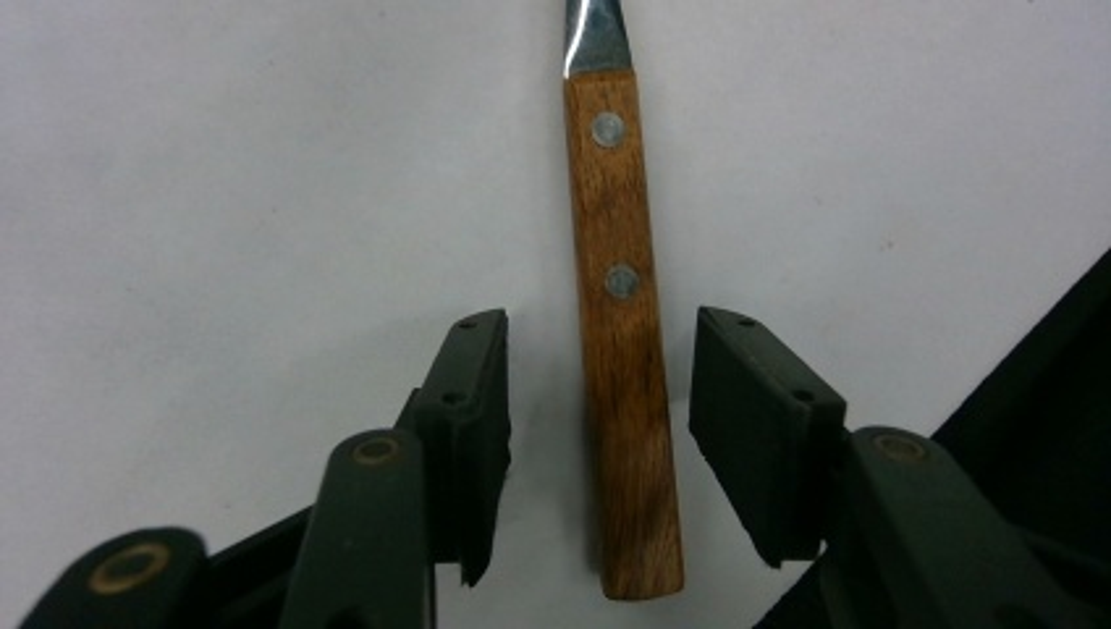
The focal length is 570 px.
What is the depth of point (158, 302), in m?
0.112
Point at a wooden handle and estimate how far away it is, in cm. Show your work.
Pixel: (624, 394)
Edges: (583, 339), (659, 332)
Size in pixels = √((659 - 583)² + (339 - 332)²) = 76 px
Real size ≈ 1.4 cm
Distance from the camera = focal length · real size / size in pixels = 570 · 1.4 / 76 = 10.5 cm
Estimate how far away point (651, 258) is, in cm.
10.5
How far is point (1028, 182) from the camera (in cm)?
11.8
